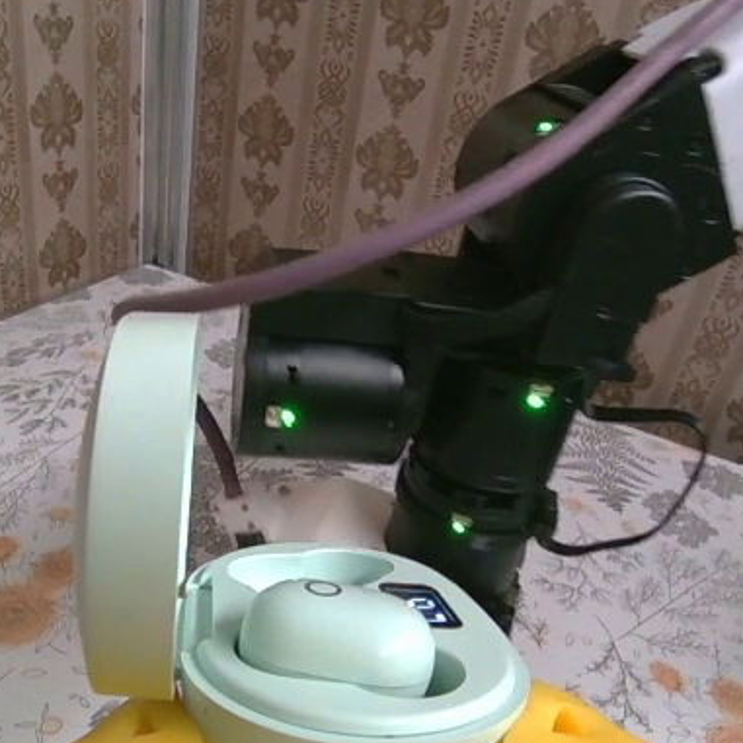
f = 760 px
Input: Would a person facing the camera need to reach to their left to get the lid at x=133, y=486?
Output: No
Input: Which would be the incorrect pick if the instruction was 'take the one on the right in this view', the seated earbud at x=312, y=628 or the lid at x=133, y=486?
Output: The lid
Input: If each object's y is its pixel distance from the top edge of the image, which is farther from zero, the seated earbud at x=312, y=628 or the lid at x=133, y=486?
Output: The seated earbud
